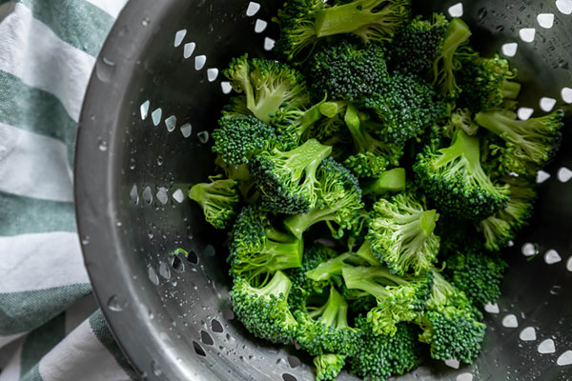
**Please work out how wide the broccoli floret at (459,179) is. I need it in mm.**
48 millimetres.

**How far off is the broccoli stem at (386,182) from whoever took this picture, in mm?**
413 millimetres.

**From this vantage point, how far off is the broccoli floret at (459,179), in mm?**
406 millimetres.

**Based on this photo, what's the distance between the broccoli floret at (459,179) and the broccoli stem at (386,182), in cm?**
3.7 centimetres.

